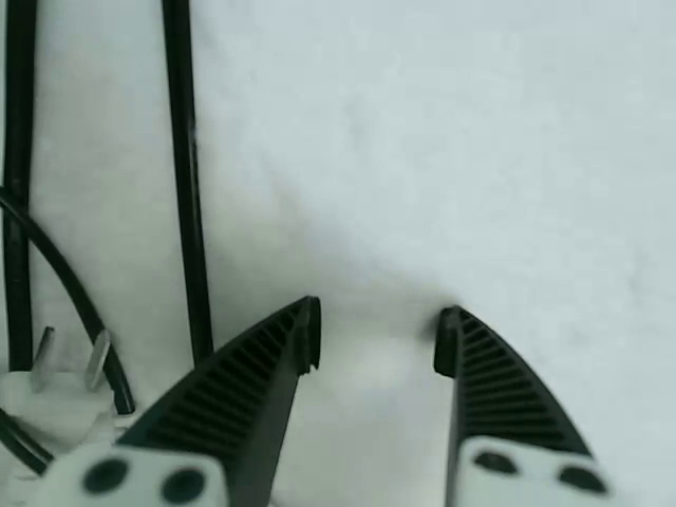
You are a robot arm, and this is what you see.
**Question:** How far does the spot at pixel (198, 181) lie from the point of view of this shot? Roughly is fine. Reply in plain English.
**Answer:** The spot at pixel (198, 181) sits about 135 mm away.

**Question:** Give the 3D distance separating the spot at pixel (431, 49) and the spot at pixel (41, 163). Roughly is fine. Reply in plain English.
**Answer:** Around 110 mm, point to point.

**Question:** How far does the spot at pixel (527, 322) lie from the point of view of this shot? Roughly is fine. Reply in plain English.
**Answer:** The camera is 149 mm from the spot at pixel (527, 322).

